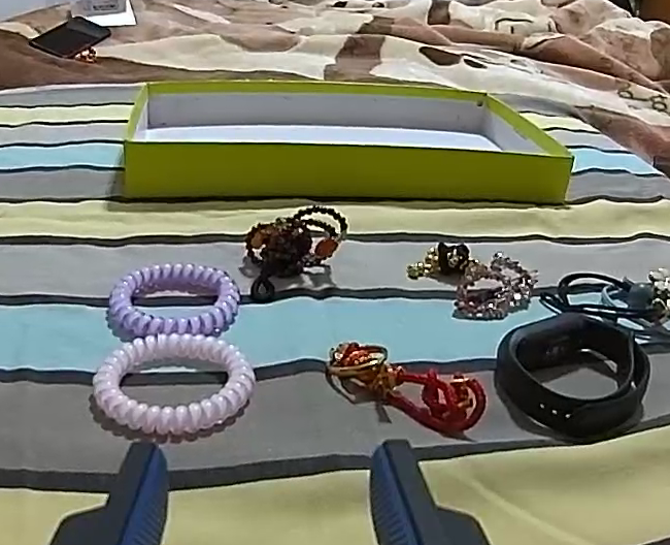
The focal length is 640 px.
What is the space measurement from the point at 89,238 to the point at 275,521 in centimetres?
19.2

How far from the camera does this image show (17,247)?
28.8 cm

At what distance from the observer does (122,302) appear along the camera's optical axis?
24.7 cm

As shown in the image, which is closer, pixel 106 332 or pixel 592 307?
pixel 106 332

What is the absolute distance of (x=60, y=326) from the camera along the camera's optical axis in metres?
0.24

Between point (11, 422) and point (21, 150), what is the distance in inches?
10.98

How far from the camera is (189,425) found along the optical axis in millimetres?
195

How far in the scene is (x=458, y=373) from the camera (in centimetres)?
23.9

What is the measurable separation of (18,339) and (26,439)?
59 millimetres

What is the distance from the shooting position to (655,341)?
272 mm

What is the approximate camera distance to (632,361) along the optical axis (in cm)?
23.0

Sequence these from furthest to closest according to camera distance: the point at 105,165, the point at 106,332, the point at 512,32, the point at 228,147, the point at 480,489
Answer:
the point at 512,32, the point at 105,165, the point at 228,147, the point at 106,332, the point at 480,489

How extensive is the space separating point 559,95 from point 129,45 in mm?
694

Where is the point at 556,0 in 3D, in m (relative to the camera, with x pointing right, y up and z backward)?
(0.604, 0.722, -1.515)

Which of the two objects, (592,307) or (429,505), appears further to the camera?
(592,307)

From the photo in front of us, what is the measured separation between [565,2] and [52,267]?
63.33 inches

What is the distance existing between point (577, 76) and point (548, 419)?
3.455ft

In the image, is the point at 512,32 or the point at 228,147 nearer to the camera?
the point at 228,147

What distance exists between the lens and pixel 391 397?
8.63 inches

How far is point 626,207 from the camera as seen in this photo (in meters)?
0.40

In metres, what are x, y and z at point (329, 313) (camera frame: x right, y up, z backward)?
(-0.002, -0.017, -0.265)

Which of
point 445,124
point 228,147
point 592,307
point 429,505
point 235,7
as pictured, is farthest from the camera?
point 235,7

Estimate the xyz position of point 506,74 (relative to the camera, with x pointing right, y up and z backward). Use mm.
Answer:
(286, 322, -981)
